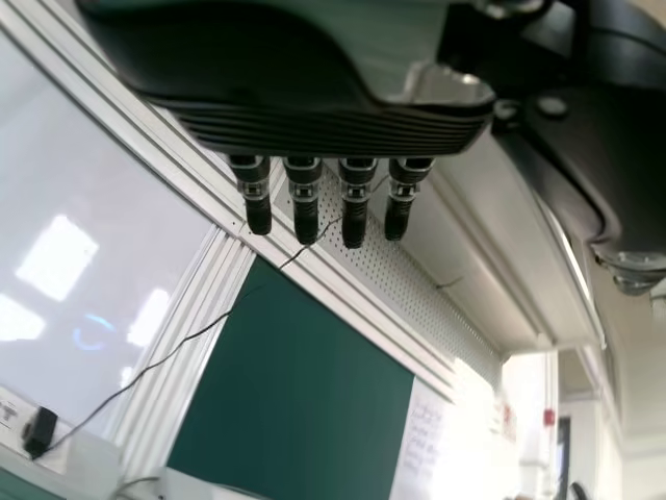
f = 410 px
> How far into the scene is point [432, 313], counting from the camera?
Approximately 132.4 centimeters.
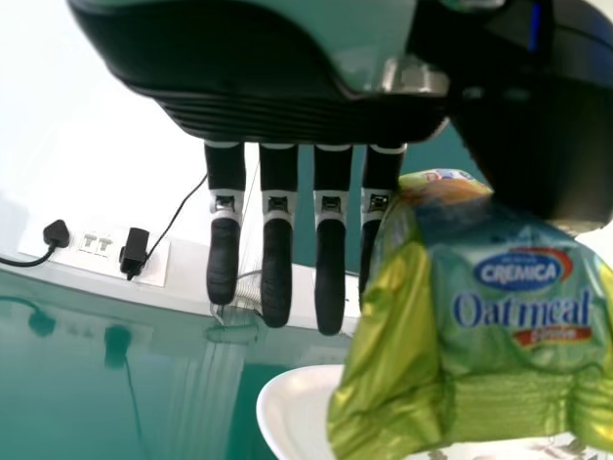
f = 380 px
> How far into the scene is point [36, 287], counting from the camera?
Approximately 38.0 centimeters.
